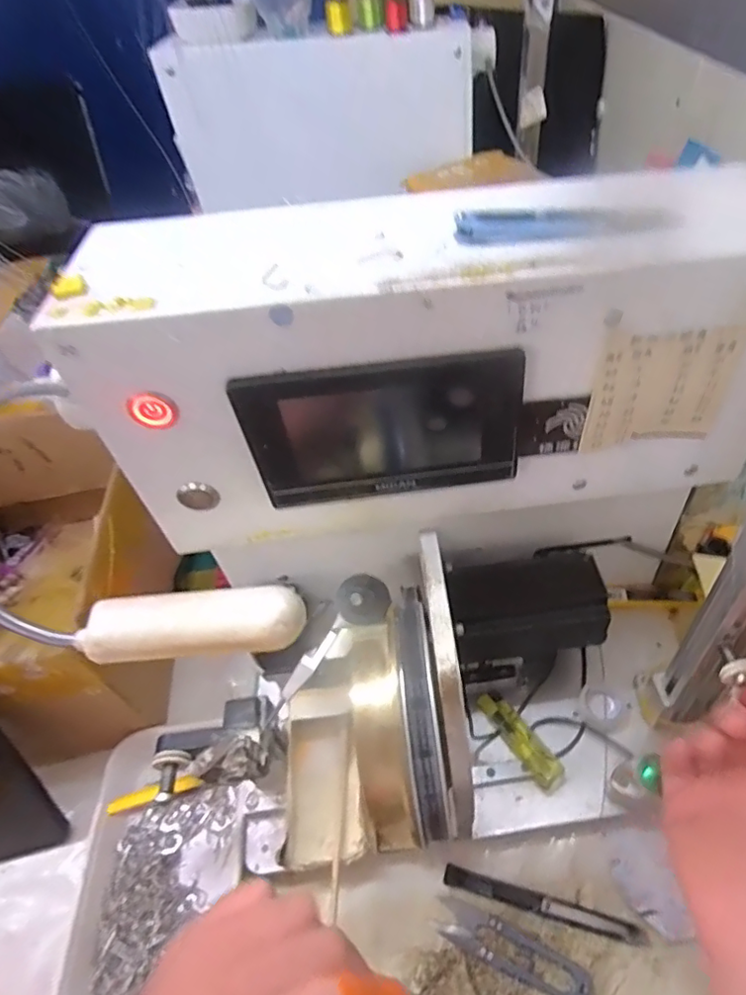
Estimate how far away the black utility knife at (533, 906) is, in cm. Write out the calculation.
Edge pixels: (443, 873), (647, 939)
True size parallel to the image plane ≈ 13.9 cm
Size in the image = √((647 − 443)² + (939 − 873)²) = 214 px
Focal length ≈ 570 px
Depth = focal length × true size / size in the image = 570 × 13.9 / 214 = 37.0 cm
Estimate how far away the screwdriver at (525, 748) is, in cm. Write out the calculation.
Edge pixels: (479, 695), (559, 785)
True size parallel to the image plane ≈ 8.8 cm
Size in the image = √((559 − 479)² + (785 − 695)²) = 120 px
Depth = focal length × true size / size in the image = 570 × 8.8 / 120 = 41.8 cm
